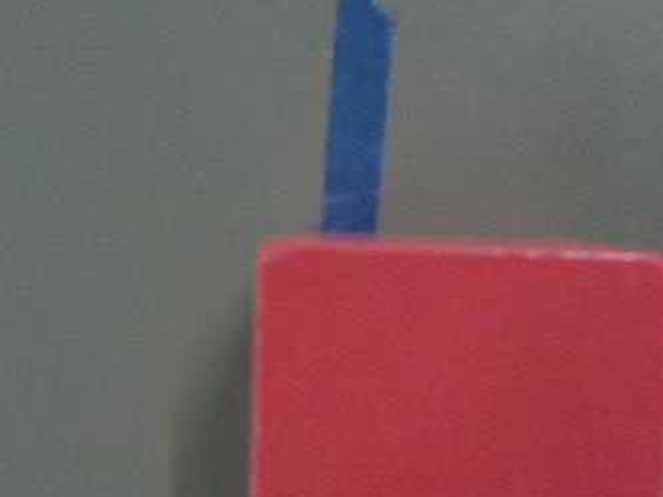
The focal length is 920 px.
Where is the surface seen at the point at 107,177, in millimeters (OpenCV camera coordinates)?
(-39, -12, 163)

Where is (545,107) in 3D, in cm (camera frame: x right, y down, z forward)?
(3.7, -2.4, 15.8)

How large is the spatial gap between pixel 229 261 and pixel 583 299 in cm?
7.0

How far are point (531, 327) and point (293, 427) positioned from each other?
0.032 metres

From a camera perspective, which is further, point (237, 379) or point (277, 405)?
point (237, 379)

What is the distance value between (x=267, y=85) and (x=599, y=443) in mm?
83

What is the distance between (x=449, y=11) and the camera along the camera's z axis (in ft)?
0.518

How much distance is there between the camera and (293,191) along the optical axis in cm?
16.1

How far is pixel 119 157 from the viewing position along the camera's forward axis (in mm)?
162

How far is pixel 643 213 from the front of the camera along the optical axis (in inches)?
6.23

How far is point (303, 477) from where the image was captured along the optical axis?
115 millimetres

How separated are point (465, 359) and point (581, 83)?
0.218 feet

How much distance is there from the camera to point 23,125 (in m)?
0.163

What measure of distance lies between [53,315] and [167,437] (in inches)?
1.16

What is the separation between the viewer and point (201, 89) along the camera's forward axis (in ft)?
0.528

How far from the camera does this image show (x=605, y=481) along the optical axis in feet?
0.374

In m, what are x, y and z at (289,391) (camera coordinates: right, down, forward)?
(-0.005, 0.018, 0.115)

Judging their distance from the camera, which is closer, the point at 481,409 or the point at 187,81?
the point at 481,409

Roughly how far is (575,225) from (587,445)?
55mm

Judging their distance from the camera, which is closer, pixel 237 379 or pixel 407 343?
pixel 407 343

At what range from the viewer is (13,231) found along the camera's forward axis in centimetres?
16.4
